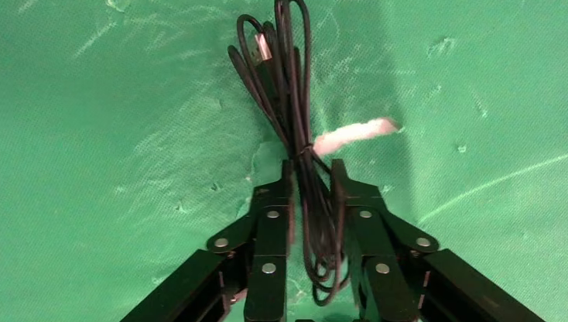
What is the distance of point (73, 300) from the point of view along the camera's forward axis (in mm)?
164

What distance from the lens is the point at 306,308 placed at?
0.16 meters

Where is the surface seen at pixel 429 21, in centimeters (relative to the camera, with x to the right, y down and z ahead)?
(6.7, -6.5, 15.5)

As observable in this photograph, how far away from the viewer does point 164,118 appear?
0.15 metres

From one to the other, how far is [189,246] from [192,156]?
44mm

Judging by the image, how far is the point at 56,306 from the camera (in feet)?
0.54

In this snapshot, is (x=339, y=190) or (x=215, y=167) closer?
(x=339, y=190)

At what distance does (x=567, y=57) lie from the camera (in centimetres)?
16.2

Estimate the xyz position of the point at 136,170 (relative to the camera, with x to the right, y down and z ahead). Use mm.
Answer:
(-67, 5, 156)

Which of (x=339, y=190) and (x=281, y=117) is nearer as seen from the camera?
(x=339, y=190)

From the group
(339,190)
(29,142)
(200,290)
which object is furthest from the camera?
(29,142)

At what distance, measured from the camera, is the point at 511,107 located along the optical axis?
163 mm

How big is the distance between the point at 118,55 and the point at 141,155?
44 mm

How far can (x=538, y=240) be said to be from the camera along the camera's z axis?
176mm

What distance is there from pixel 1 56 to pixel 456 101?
8.02 inches

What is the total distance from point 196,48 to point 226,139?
4.2cm

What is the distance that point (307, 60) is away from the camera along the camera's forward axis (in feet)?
0.49
